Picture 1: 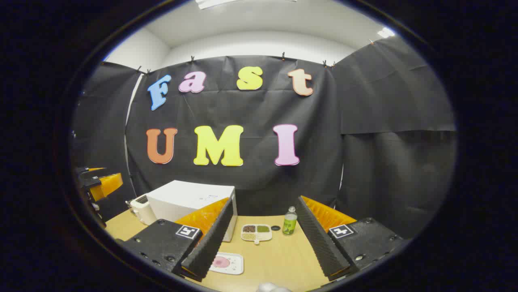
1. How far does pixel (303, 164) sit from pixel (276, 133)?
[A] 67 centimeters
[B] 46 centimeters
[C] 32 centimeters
C
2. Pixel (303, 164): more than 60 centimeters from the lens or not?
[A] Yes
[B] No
A
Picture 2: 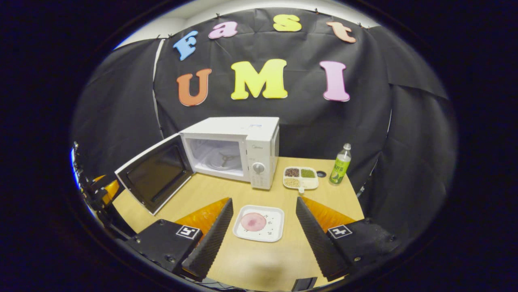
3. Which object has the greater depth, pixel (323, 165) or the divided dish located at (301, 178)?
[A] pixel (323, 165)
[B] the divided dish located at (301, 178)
A
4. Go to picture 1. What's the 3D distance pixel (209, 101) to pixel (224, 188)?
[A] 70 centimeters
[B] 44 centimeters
A
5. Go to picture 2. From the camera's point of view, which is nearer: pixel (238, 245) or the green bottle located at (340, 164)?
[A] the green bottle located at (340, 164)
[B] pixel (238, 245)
B
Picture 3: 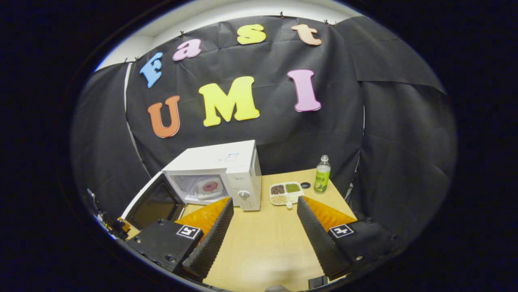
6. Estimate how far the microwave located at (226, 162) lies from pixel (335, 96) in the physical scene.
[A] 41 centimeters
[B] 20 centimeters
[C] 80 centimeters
C
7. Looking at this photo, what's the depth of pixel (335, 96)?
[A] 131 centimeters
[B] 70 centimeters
B
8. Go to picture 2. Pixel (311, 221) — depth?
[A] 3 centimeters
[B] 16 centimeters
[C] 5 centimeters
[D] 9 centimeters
D
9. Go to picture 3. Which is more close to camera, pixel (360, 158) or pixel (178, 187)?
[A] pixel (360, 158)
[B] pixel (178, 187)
B
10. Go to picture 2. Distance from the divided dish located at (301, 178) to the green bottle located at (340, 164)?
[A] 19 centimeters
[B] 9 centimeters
A
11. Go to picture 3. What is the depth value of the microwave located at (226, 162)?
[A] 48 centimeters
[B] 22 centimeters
A
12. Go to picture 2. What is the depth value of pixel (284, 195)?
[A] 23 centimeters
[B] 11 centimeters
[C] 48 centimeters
C
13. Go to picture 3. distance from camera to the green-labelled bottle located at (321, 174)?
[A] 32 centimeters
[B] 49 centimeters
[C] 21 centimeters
B
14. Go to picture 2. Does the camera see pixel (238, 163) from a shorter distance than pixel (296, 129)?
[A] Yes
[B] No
A
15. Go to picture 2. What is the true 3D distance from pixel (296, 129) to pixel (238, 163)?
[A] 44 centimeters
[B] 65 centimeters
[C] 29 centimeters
A
